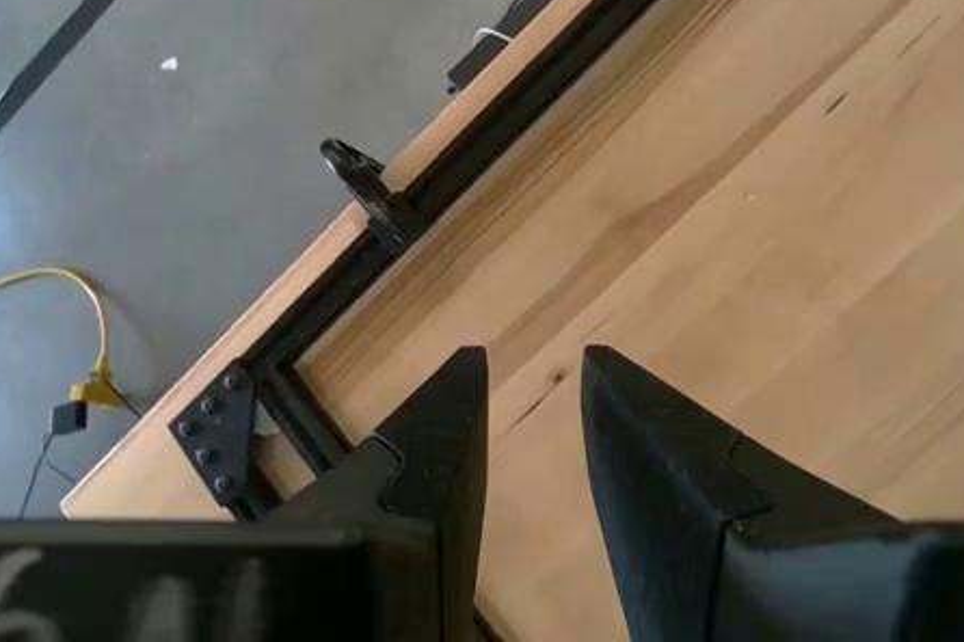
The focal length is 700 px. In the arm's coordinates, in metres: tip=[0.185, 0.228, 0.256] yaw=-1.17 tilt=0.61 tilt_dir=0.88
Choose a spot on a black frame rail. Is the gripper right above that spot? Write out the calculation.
Black frame rail: at (210, 426)
Spot straight below the gripper: (661, 389)
Gap right in the picture ≈ -0.255 m
Gap up in the picture ≈ -0.021 m
Picture right, in the arm's axes = (cos(yaw), sin(yaw)) = (cos(-1.17), sin(-1.17)) = (0.390, -0.921)
Picture up, in the arm's axes = (-sin(yaw), cos(yaw)) = (0.921, 0.390)
Move = gap right · picture right + gap up · picture up = -0.255 · (0.390, -0.921) + (-0.021) · (0.921, 0.390) = (-0.119, 0.227) m
Target = tip + move = (0.185, 0.228) + (-0.119, 0.227) = (0.066, 0.455) m
Distance to move = √((-0.119)² + 0.227²) = 0.256 m
Lined up (within 0.02 m)? 0.256 ≥ 0.02, so no
